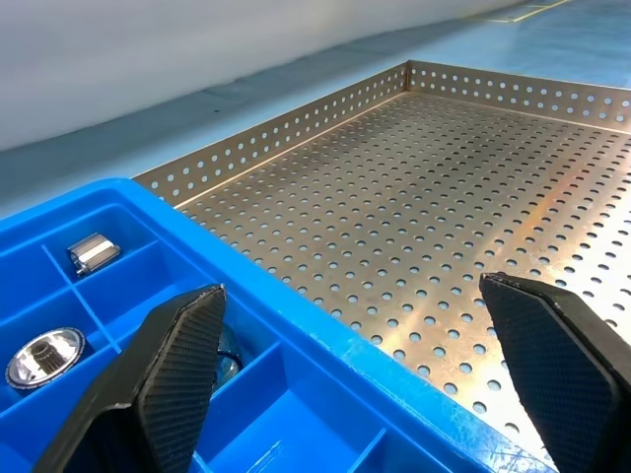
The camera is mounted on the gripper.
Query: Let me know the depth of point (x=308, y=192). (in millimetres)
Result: 337mm
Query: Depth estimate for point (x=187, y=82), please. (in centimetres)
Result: 52.4cm
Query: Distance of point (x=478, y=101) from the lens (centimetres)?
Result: 46.4cm
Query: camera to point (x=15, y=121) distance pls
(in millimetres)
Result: 420mm
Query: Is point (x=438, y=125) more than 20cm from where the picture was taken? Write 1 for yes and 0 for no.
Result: 1
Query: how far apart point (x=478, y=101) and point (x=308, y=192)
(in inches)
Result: 10.6in
